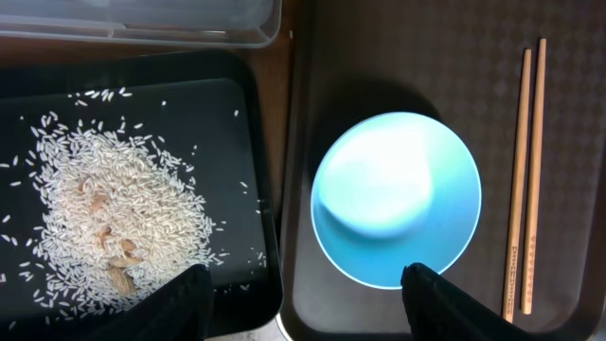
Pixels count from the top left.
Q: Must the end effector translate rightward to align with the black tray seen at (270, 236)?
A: no
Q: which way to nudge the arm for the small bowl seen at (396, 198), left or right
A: right
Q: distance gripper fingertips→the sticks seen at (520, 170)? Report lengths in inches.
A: 10.4 in
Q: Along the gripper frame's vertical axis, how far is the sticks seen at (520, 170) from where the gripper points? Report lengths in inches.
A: down 1.8 in
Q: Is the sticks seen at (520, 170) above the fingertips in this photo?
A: yes
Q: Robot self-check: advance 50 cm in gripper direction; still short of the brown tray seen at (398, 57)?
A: no
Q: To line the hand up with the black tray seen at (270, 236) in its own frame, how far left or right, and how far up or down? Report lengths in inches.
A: left 1.1 in / down 3.2 in
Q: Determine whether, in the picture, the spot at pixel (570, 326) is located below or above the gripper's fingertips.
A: below
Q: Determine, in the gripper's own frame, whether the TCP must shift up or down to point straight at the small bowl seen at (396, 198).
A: down
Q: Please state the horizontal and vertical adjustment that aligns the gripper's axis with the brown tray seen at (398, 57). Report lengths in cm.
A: right 7.6 cm / up 4.6 cm
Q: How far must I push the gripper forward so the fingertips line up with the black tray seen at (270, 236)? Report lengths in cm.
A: 12.7 cm
